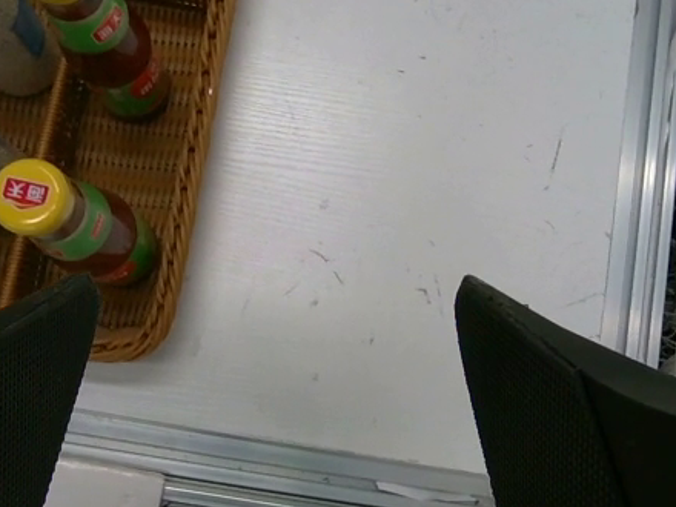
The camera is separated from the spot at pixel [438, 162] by 47.9 cm.
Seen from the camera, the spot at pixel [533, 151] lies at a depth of 49.1 cm.
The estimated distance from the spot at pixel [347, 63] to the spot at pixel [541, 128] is 16.6 cm.
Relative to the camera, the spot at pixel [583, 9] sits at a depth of 50.4 cm.
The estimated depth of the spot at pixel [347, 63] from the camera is 47.3 cm.
